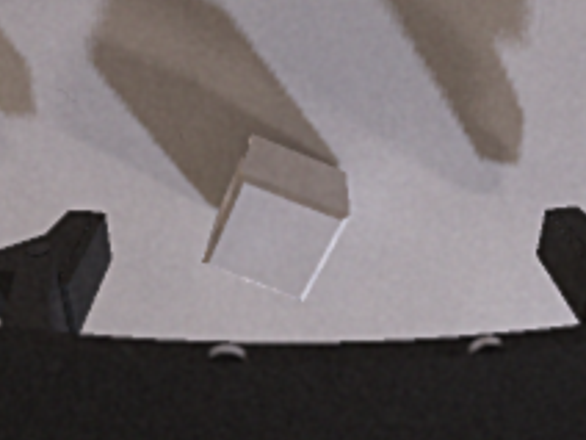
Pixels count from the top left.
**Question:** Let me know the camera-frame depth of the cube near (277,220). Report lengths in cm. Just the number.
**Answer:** 11.9

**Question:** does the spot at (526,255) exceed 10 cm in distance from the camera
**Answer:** Yes.

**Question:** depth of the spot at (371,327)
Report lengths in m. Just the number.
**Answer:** 0.159

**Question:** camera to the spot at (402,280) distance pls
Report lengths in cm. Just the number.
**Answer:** 15.2

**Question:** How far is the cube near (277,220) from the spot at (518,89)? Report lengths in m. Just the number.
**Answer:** 0.060

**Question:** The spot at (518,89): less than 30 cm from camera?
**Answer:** Yes.

